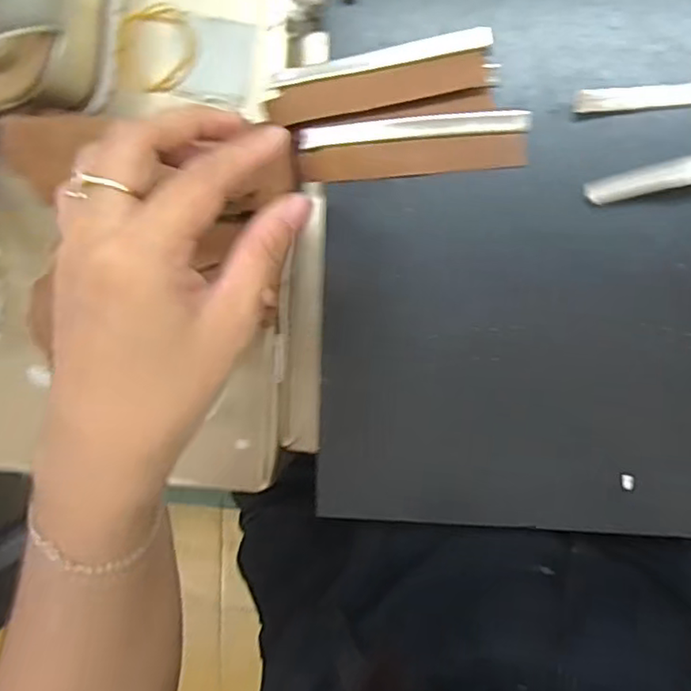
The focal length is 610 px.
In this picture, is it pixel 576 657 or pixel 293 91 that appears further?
pixel 576 657

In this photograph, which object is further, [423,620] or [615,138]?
[423,620]

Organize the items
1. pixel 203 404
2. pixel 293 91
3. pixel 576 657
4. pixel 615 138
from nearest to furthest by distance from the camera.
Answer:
pixel 203 404, pixel 615 138, pixel 293 91, pixel 576 657

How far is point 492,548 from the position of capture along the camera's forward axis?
16.47 inches

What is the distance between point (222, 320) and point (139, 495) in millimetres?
71

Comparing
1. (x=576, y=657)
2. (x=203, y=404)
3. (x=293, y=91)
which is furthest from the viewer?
(x=576, y=657)

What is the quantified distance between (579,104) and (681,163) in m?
0.060

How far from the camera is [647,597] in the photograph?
40.5 cm

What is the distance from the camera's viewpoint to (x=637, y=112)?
0.282 m

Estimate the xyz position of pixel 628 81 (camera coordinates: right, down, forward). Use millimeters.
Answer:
(149, -139, 283)

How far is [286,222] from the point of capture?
244 mm

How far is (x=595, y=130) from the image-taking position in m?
0.293

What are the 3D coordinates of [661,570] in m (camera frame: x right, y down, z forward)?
(0.228, 0.160, 0.416)

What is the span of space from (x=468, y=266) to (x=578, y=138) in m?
0.091

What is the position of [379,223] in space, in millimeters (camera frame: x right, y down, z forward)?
(22, -68, 330)

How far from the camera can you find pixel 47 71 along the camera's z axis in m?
0.330

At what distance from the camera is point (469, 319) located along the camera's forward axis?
1.086 feet

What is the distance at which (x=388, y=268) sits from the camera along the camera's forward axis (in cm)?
33.5

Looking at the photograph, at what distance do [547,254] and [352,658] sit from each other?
0.287m

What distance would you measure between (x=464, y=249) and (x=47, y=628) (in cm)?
24.9

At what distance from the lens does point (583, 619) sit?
1.289ft

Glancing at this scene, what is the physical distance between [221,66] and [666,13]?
0.827 feet

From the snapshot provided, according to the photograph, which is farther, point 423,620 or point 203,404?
point 423,620
